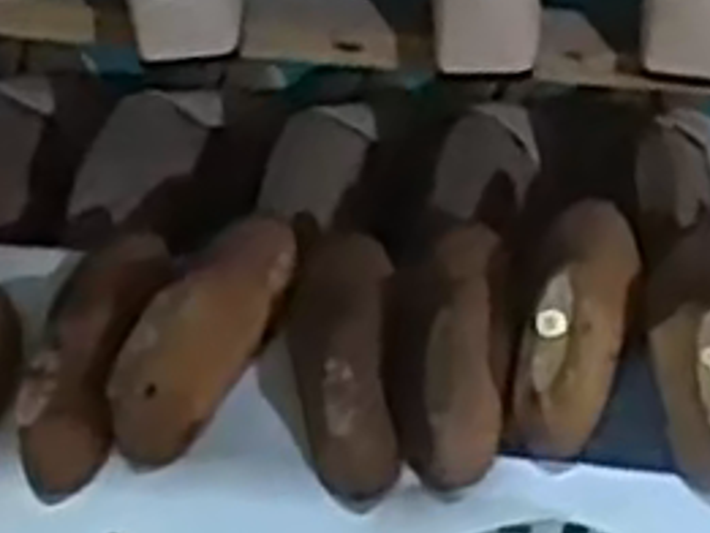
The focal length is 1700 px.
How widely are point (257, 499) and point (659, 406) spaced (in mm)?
186

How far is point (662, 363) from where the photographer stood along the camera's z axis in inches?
29.46

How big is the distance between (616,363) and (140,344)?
214 mm

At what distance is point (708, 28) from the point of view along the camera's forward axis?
71.8cm

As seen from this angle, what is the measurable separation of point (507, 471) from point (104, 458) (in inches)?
7.29

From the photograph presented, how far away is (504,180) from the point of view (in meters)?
0.923

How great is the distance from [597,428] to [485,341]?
64 mm

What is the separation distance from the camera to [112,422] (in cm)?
78.7

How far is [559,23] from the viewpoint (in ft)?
2.502

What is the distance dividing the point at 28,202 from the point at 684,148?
0.367 meters

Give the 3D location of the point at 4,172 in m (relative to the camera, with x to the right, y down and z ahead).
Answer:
(-0.195, -0.052, 0.982)

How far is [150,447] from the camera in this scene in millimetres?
778

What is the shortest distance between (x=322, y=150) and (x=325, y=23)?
0.164 m

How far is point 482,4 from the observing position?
0.717 m

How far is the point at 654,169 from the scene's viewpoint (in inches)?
34.47

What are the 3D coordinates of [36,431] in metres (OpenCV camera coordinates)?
(-0.139, 0.073, 0.769)

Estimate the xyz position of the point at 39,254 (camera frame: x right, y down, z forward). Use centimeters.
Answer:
(-16.3, -0.6, 91.1)

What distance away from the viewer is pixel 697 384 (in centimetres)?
71.1
